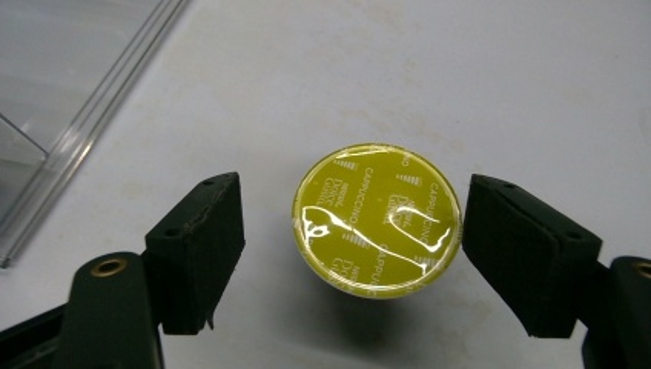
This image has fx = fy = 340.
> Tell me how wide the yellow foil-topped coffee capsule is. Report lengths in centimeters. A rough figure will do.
Just about 4 cm.
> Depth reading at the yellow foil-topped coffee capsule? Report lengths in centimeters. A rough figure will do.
Roughly 10 cm from the viewpoint.
